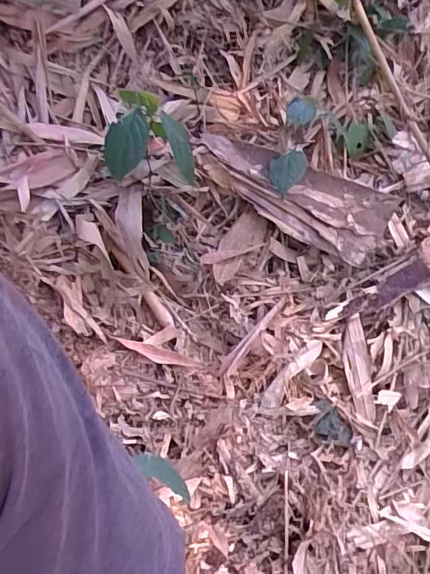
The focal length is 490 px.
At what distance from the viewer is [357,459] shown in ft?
2.445

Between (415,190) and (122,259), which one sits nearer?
(122,259)

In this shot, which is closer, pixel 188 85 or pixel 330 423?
pixel 330 423

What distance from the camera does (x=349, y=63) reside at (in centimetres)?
106.4

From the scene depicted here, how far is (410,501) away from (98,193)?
0.664m

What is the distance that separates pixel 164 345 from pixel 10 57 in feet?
1.834

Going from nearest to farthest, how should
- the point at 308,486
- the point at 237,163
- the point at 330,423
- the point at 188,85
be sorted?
the point at 308,486
the point at 330,423
the point at 237,163
the point at 188,85

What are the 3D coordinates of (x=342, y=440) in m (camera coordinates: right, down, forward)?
(0.200, 0.241, 0.754)

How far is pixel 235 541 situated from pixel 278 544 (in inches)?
2.33

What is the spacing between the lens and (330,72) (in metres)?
1.088

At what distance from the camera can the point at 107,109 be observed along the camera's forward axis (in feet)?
2.960

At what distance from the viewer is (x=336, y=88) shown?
43.72 inches

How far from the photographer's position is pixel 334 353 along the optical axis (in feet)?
2.641

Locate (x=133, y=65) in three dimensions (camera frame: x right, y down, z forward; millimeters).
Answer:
(-154, -422, 936)

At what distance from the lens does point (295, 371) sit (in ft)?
2.624

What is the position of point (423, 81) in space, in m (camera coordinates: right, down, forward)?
(0.490, -0.482, 1.130)

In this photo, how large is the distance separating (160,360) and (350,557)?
387 mm

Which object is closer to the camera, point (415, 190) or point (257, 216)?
point (257, 216)

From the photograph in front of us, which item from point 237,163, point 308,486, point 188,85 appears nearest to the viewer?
point 308,486

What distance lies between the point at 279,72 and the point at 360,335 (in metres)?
0.602

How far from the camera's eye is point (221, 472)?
716 mm

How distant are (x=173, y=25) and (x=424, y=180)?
58.7 centimetres

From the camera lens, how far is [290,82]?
1.061 metres
